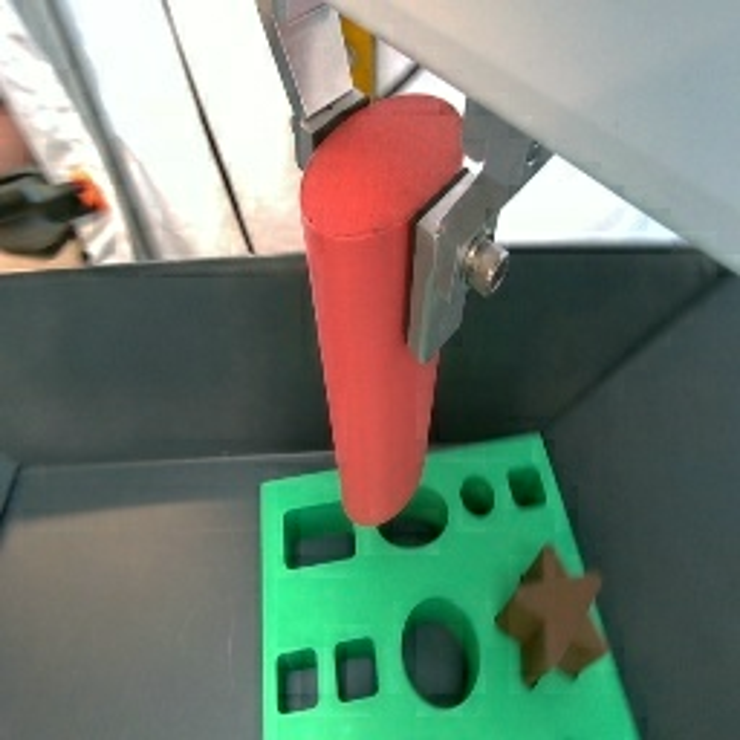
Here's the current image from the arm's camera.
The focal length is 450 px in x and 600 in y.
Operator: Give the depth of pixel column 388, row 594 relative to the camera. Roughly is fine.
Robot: 32 centimeters.
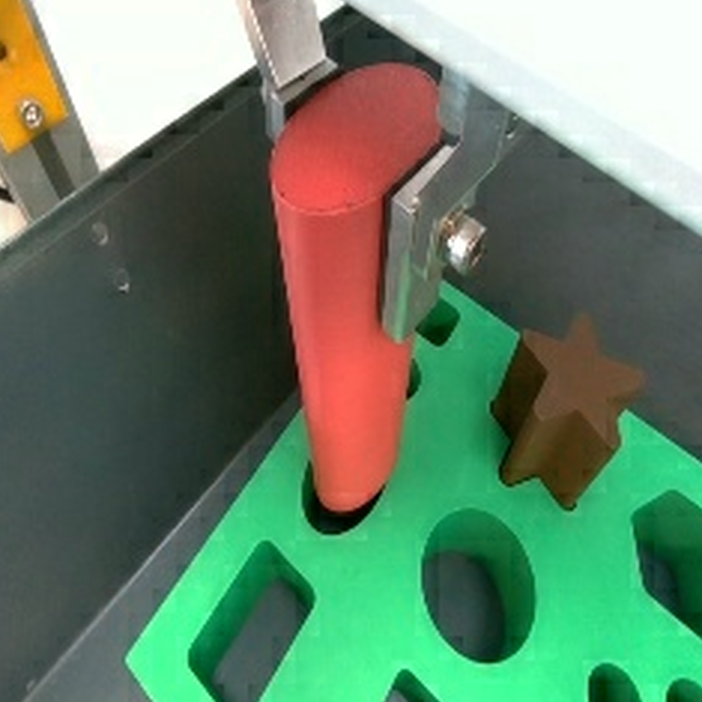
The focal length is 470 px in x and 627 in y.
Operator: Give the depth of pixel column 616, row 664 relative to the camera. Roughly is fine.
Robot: 20 centimeters.
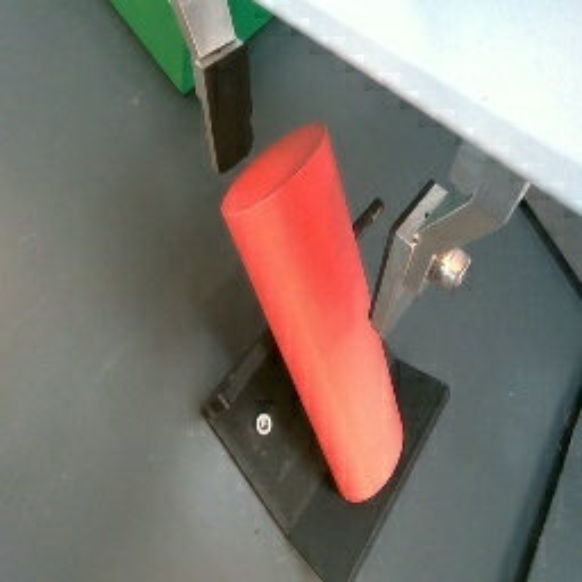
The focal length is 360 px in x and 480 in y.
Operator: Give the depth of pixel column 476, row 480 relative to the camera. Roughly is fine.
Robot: 27 centimeters.
